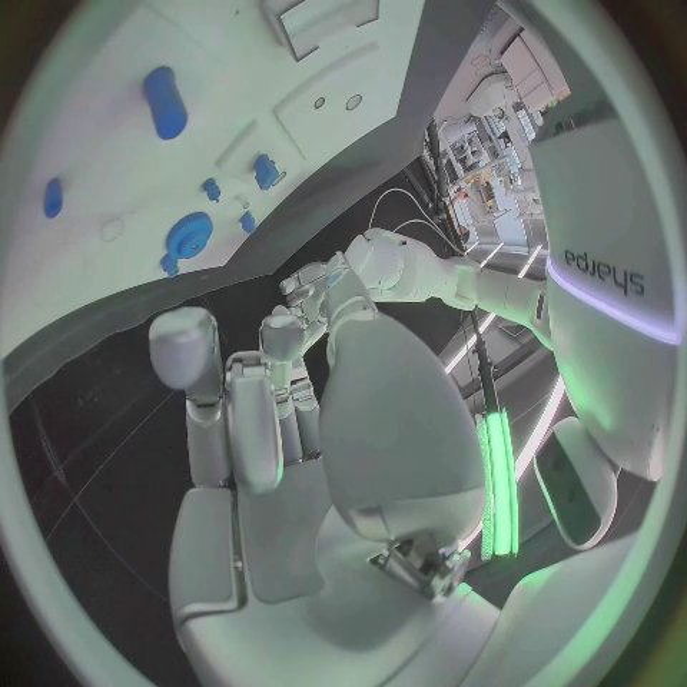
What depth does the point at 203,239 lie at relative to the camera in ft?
0.626

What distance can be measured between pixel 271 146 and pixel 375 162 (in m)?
0.327

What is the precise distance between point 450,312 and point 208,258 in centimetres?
153.3

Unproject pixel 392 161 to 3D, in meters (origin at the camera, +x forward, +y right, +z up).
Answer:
(0.421, 0.151, 0.397)

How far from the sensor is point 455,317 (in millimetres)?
1378

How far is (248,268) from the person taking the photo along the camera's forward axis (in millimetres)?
488

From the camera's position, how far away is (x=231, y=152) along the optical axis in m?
0.129

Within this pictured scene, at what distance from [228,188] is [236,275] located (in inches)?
12.69

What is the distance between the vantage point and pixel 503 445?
45.2 cm

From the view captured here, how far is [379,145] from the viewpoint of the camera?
0.986ft

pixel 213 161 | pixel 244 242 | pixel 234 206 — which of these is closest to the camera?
pixel 213 161

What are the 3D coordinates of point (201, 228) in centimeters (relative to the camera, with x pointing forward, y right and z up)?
(17.7, -15.9, 10.8)

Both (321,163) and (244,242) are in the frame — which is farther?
(244,242)

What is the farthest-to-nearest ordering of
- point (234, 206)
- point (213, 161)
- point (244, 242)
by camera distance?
point (244, 242) > point (234, 206) > point (213, 161)

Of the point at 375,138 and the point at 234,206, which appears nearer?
the point at 234,206

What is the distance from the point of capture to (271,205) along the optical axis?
283mm

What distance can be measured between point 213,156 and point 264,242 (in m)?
0.303

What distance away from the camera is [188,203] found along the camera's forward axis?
144mm

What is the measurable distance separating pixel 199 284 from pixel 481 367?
33.98 inches

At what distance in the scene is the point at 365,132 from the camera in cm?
22.9

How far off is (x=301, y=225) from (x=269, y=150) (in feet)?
1.131

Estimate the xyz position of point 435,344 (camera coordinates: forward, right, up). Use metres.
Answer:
(1.361, 0.754, -0.005)

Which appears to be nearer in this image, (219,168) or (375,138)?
(219,168)
